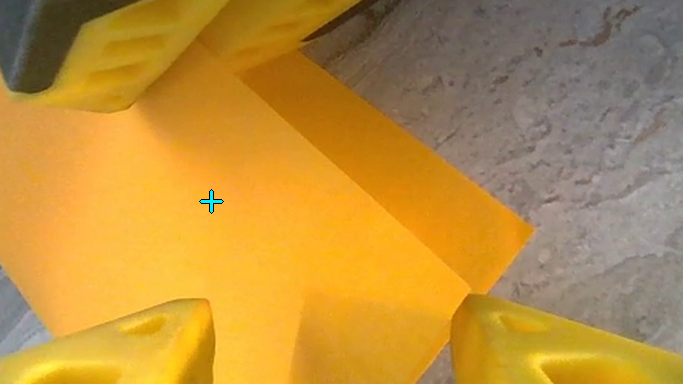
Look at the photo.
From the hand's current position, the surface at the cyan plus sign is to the left.
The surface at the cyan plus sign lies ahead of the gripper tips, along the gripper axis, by 22 millimetres.
